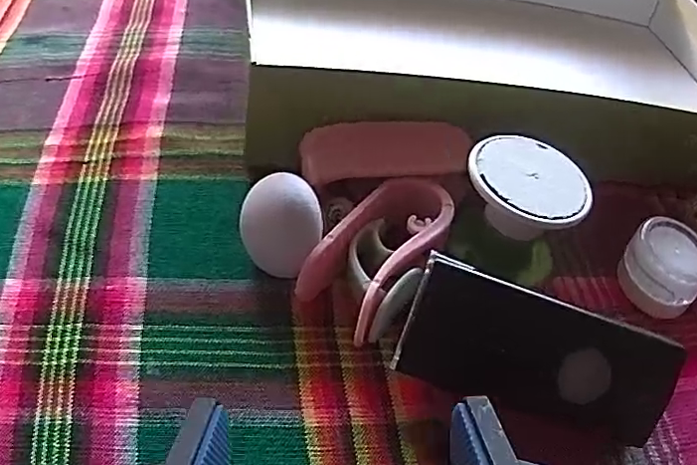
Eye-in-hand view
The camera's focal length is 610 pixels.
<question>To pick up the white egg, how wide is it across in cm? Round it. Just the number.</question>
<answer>2</answer>
